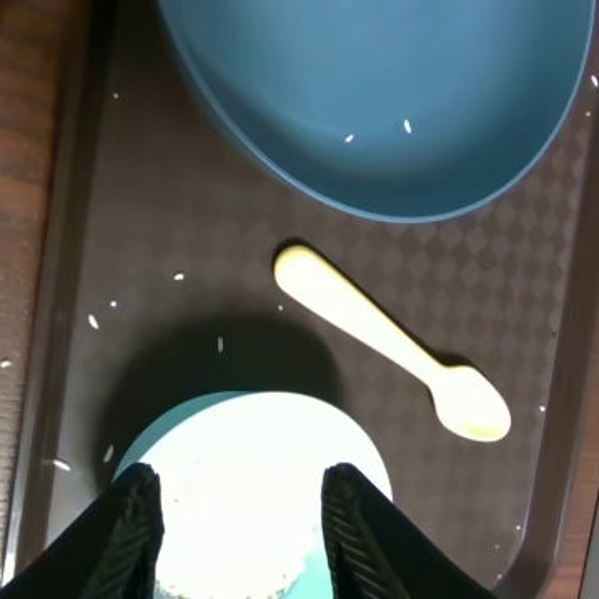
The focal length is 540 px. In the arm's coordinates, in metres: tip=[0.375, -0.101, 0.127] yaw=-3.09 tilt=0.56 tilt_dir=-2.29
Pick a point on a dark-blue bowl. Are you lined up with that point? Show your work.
Dark-blue bowl: pixel (393, 99)
Spot straight below the gripper: (103, 363)
Offset right in the image ≈ 0.134 m
Offset up in the image ≈ 0.117 m
Image right, in the arm's axes = (cos(yaw), sin(yaw)) = (cos(-3.09), sin(-3.09)) = (-0.999, -0.052)
Image up, in the arm's axes = (-sin(yaw), cos(yaw)) = (0.052, -0.999)
Move = offset right × image right + offset up × image up = 0.134 × (-0.999, -0.052) + 0.117 × (0.052, -0.999) = (-0.128, -0.124) m
Goal = tip + move = (0.375, -0.101) + (-0.128, -0.124) = (0.247, -0.225) m
Length of the move = √((-0.128)² + (-0.124)²) = 0.178 m
Lined up (within 0.02 m)? 0.178 ≥ 0.02, so no
